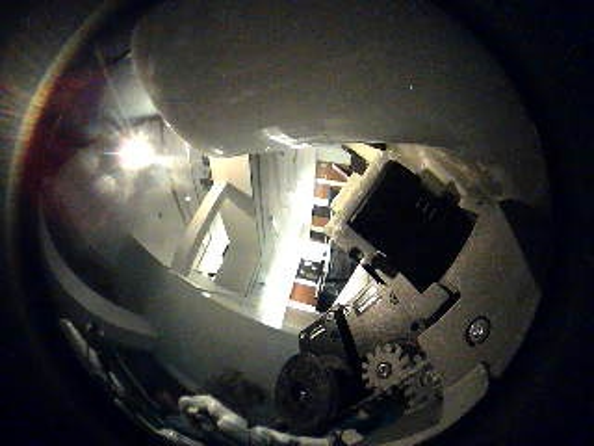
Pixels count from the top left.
Not the pixel distance, the real one: how far is point (236, 283) from point (225, 171)? -> Around 11.1 ft
Not the pixel distance, the real one: how far is point (212, 301) from point (251, 339)? -> Around 3.1 ft
Not the pixel distance, the real one: how far is point (232, 164) from point (234, 199)? -> Around 3.4 ft
I want to know how far point (236, 283) is from the camera. -> Around 13.0 ft
Point (234, 199) — depth? -> Around 13.0 ft
